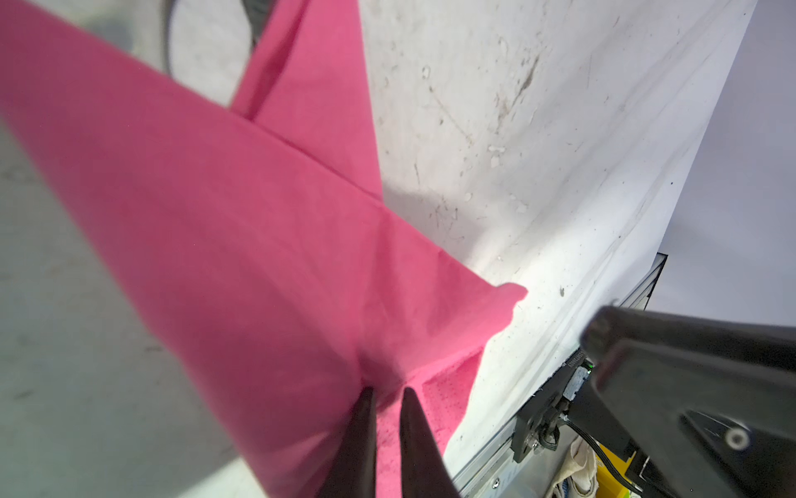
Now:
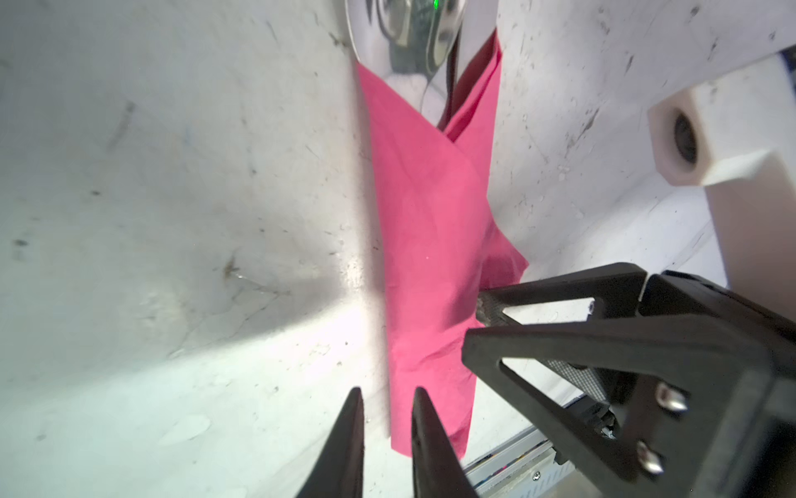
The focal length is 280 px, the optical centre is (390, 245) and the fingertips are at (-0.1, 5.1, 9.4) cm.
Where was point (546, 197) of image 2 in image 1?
[475, 194]
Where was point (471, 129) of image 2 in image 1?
[291, 84]
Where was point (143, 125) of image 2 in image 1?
out of view
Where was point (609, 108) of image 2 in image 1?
[551, 55]
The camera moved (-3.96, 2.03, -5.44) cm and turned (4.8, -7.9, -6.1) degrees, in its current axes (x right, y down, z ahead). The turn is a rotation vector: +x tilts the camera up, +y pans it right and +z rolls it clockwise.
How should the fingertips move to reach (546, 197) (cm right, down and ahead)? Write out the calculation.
Match in image 1: (475, 194)
Lens distortion: small
Corrected for the turn = (475, 194) rotated by (-4.8, 7.9, 6.1) degrees = (522, 228)
Parallax in y = 228 - 197 = 31 px
Pixels from centre = 228 - 245 = -17 px
Depth = (focal length * move down - pixels from centre * move ahead) / parallax = (280 * 2.03 - (-17) * (-5.44)) / 31 = (568.4 - 92.48) / 31 = 475.92 / 31 = 15.4 cm
Right of the camera = (x - centre x) * depth / focal length = (546 - 390) * 15.4 / 280 = 8.6 cm
Down from the camera = (y - centre y) * depth / focal length = (197 - 245) * 15.4 / 280 = -2.6 cm
From the fingertips = (right, down, depth) - fingertips = (8.6, -2.6, 15.4) - (-0.1, 5.1, 9.4) = (8.7, -7.7, 6.0) cm
Between the fingers? no
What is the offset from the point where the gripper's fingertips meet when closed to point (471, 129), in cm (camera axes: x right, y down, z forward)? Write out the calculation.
Match in image 1: (291, 84)
Lens distortion: small
Corrected for the turn = (291, 84) rotated by (-4.8, 7.9, 6.1) degrees = (351, 112)
Parallax in x = 351 - 471 = -120 px
Pixels from centre = 351 - 390 = -39 px
Depth = (focal length * move right - pixels from centre * move ahead) / parallax = (280 * (-3.96) - (-39) * (-5.44)) / (-120) = (-1108.8 - 212.16) / (-120) = -1320.96 / (-120) = 11.0 cm
Right of the camera: about 3.2 cm
Down from the camera: about -4.3 cm
From the fingertips = (right, down, depth) - fingertips = (3.2, -4.3, 11.0) - (-0.1, 5.1, 9.4) = (3.3, -9.4, 1.6) cm
Between the fingers? no
